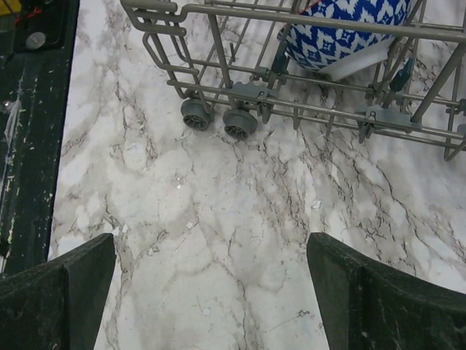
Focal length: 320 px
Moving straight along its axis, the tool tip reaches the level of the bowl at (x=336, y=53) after 0.175 m.
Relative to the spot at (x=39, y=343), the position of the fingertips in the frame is higher.
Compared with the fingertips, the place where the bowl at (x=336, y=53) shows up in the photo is higher.
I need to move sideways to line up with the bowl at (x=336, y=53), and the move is 0.100 m to the right.
